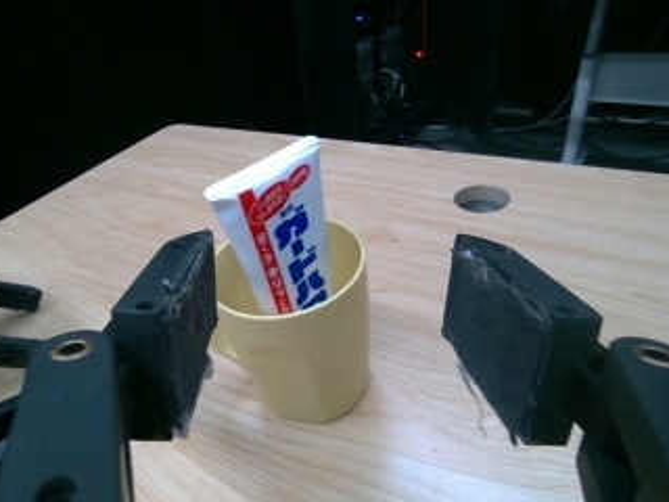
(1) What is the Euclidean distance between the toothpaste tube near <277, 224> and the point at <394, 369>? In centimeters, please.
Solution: 14.2 centimetres.
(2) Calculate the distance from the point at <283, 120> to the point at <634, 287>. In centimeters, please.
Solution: 156.1 centimetres.
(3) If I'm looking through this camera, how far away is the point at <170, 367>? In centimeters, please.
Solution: 7.2 centimetres.
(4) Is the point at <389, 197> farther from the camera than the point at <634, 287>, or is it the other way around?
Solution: The point at <389, 197>.
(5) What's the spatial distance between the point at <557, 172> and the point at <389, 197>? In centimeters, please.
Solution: 16.3 centimetres.
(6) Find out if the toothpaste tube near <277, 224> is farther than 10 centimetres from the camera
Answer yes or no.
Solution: Yes.
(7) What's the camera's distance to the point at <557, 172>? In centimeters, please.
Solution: 46.4 centimetres.
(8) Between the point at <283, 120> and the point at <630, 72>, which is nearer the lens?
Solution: The point at <630, 72>.
